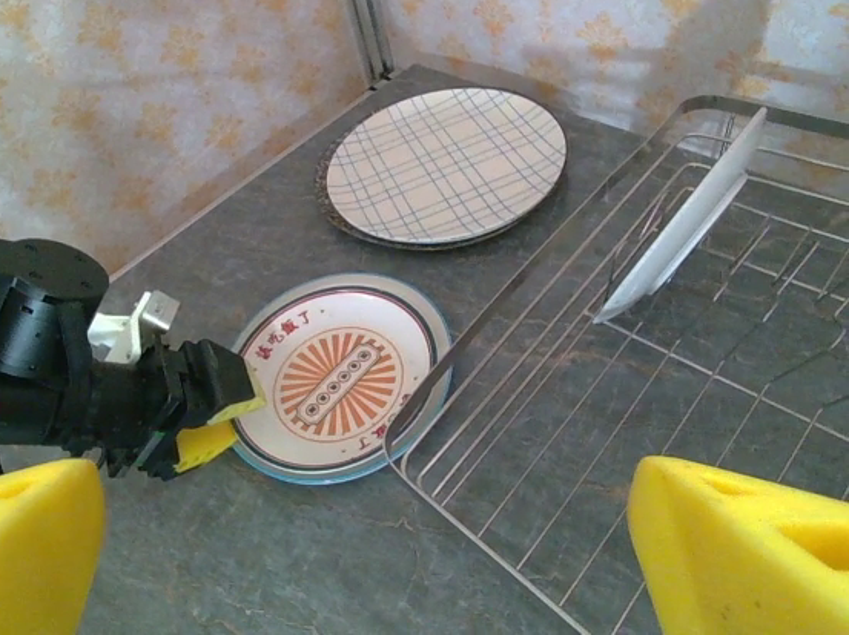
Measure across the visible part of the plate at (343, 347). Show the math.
Real size ≈ 19.8 cm
Edges: (271, 474), (380, 277)
Apparent size = sqrt((380 - 271)^2 + (474 - 277)^2) = 225 px
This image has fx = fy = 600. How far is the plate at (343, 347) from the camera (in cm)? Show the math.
Distance from the camera = focal length * real size / apparent size = 600 * 19.8 / 225 = 52.8 cm
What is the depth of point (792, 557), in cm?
6.2
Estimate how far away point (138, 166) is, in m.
0.741
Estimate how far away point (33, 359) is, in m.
0.316
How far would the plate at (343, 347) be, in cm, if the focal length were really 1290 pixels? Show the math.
Distance from the camera = focal length * real size / apparent size = 1290 * 19.8 / 225 = 113.5 cm
